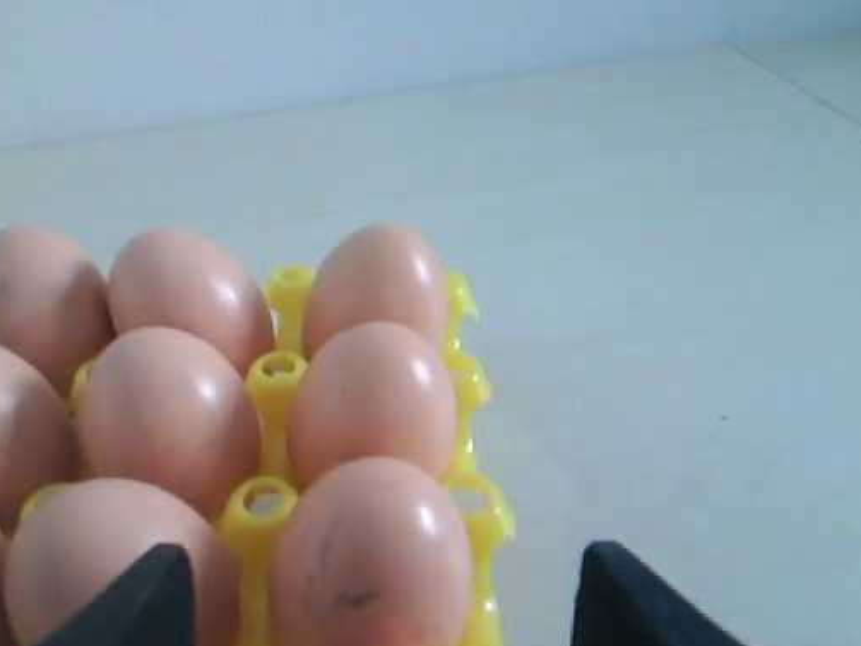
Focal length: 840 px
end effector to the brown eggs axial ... 1.5 in
